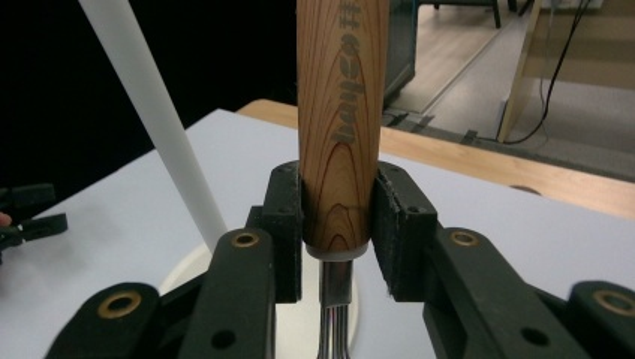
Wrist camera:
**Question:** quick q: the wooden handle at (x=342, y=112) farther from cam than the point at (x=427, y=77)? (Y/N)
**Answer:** N

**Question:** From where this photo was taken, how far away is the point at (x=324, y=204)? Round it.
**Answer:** 9 cm

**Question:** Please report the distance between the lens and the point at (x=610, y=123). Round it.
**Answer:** 162 cm

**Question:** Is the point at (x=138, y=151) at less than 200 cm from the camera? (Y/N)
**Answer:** Y

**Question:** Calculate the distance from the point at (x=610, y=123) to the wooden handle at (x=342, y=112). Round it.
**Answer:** 214 cm

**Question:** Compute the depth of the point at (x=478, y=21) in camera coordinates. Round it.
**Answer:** 309 cm

